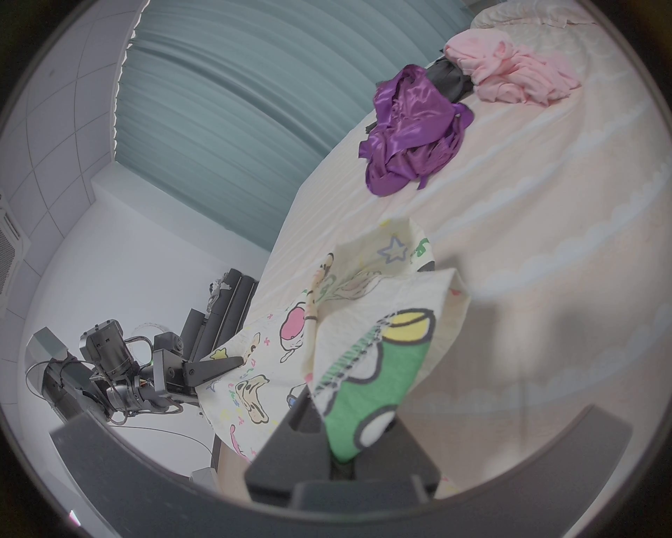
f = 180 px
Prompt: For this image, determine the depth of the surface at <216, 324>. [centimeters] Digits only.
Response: 167.1

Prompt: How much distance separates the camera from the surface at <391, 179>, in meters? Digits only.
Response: 0.246

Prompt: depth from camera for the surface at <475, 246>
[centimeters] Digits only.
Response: 13.0

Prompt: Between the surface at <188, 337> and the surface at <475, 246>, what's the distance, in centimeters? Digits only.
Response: 223.3

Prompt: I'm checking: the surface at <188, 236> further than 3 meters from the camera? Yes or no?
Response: No.

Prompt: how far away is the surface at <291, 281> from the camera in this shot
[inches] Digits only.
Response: 17.1

